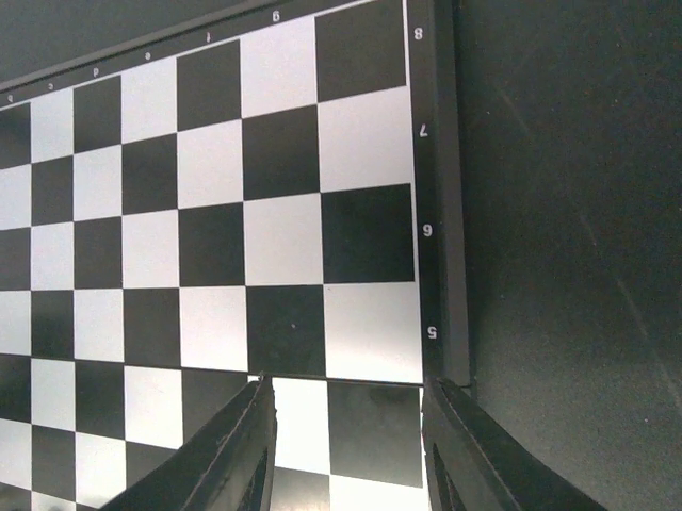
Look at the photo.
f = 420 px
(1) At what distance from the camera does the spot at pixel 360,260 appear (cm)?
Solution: 13.8 cm
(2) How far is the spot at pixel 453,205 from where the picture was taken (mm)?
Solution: 128 mm
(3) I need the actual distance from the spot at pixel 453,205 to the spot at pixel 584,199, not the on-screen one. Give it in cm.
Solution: 4.0 cm
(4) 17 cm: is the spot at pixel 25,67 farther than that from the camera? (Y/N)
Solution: Y
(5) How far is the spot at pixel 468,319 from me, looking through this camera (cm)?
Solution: 12.8 cm
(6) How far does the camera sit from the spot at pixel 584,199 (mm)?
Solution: 127 mm
